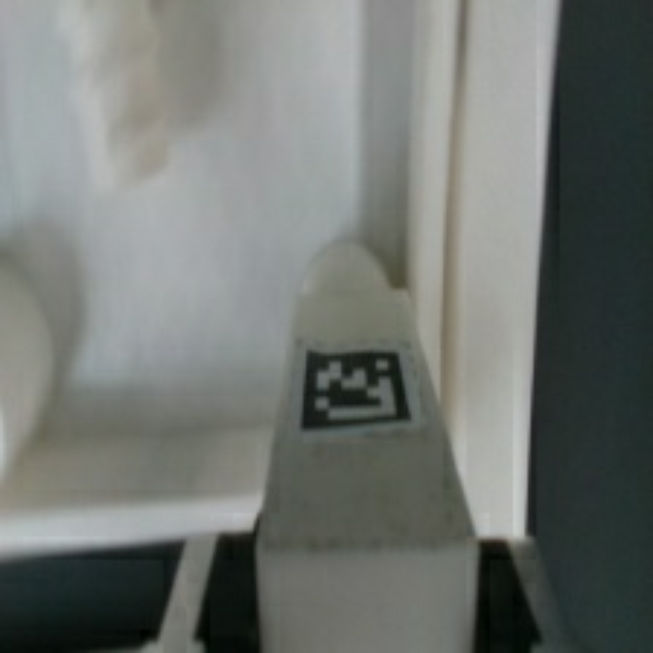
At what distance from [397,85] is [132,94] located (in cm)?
7.7

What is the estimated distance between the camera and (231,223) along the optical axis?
14.3cm

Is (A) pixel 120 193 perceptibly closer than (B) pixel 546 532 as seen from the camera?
Yes

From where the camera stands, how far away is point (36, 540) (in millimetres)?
157

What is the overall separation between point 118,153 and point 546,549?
6.43 inches

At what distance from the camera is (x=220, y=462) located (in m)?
0.158

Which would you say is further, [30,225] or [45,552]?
[45,552]

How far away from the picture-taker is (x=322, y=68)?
0.135 metres

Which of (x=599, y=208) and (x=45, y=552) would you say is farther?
(x=45, y=552)

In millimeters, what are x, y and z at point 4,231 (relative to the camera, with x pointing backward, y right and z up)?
(-144, -102, 16)

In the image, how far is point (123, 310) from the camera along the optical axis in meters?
0.149

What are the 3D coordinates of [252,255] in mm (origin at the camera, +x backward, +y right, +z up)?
(-145, -25, 12)

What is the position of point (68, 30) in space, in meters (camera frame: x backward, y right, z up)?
(-0.130, -0.074, 0.046)

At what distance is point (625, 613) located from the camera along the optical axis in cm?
17.6

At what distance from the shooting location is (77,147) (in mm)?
139

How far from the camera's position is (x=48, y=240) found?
0.474 ft

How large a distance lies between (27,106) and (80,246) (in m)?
0.027

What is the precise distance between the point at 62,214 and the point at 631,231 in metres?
0.179

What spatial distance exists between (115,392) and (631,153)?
0.170 metres

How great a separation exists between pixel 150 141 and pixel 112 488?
0.230ft

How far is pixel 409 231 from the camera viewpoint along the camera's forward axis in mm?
142
